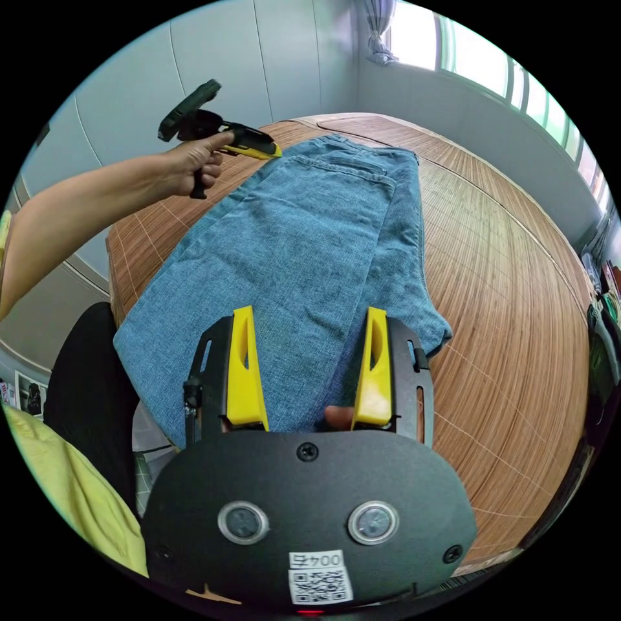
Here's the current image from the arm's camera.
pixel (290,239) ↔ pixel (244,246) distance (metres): 0.064
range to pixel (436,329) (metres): 0.143
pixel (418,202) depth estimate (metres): 0.226
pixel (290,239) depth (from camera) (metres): 0.219
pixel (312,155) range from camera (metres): 0.309
